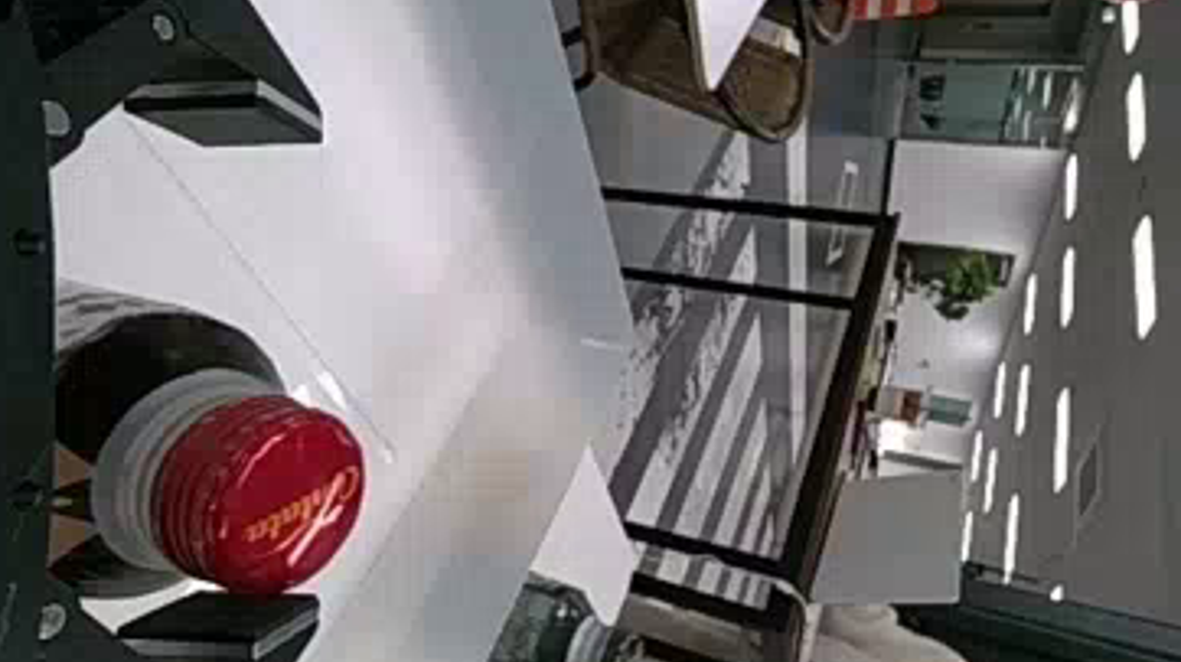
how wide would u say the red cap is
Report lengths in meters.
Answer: 0.039 metres
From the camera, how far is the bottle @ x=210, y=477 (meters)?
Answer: 0.130 metres
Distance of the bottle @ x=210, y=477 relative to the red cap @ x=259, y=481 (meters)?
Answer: 0.008 metres
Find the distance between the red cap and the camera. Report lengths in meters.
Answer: 0.134 metres
